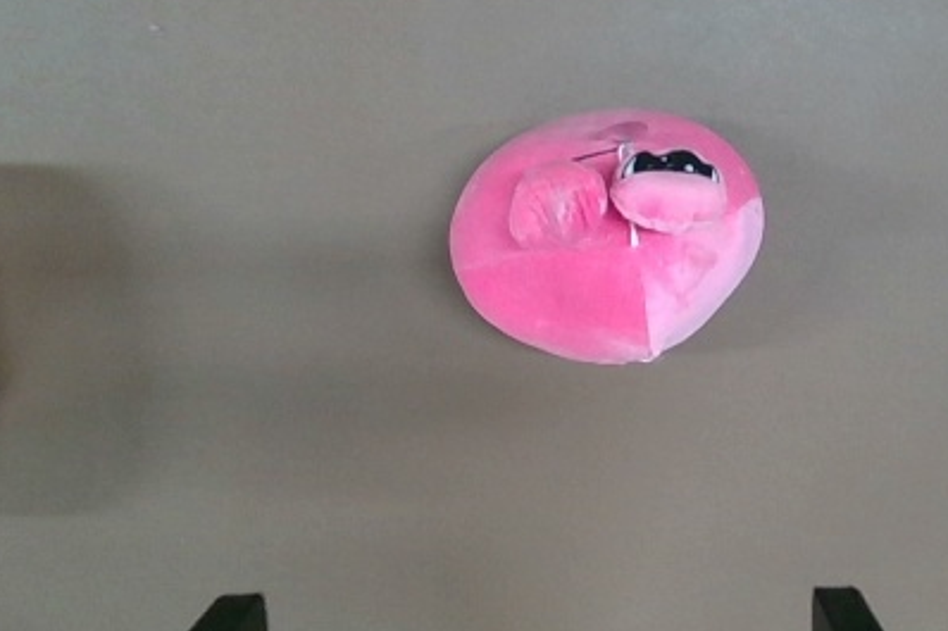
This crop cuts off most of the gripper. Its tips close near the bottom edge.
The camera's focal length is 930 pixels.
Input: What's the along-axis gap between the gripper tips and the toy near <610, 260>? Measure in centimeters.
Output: 32.0 cm or so.
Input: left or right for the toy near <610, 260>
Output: Right, no doubt.
